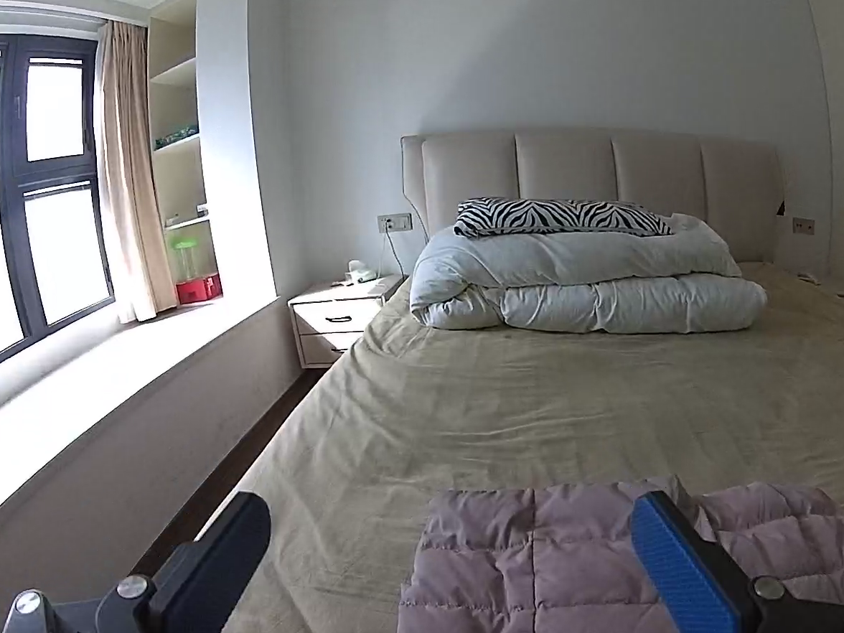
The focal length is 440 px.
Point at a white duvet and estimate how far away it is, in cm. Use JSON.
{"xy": [596, 280], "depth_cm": 108.7}
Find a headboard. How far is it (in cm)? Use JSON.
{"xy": [728, 184], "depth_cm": 166.0}
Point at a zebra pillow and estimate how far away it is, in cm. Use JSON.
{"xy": [481, 216], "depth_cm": 113.0}
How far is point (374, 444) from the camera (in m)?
0.698
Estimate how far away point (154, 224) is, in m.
1.858
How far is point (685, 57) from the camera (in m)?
1.562
